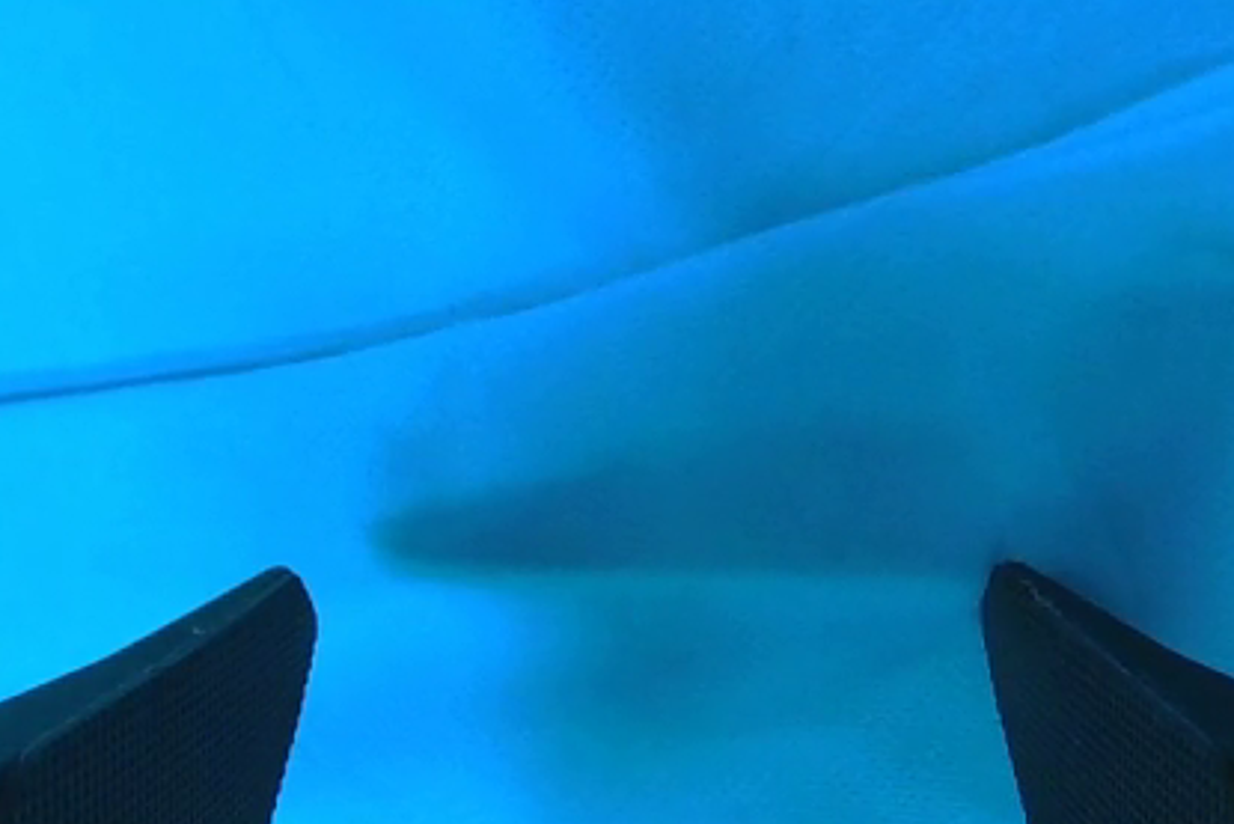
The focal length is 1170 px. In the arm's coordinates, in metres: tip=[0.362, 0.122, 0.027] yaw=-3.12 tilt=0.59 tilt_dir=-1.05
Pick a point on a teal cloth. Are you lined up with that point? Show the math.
Teal cloth: at (622, 168)
Where the gripper would land: (673, 551)
Offset right in the image ≈ -0.006 m
Offset up in the image ≈ 0.051 m
Image right, in the arm's axes = (cos(yaw), sin(yaw)) = (cos(-3.12), sin(-3.12)) = (-1.000, -0.022)
Image up, in the arm's axes = (-sin(yaw), cos(yaw)) = (0.022, -1.000)
Move = offset right × image right + offset up × image up = -0.006 × (-1.000, -0.022) + 0.051 × (0.022, -1.000) = (0.007, -0.051) m
Goal = tip + move = (0.362, 0.122) + (0.007, -0.051) = (0.369, 0.071) m
Distance to move = √(0.007² + (-0.051)²) = 0.051 m
Lined up (within 0.02 m)? 0.051 ≥ 0.02, so no
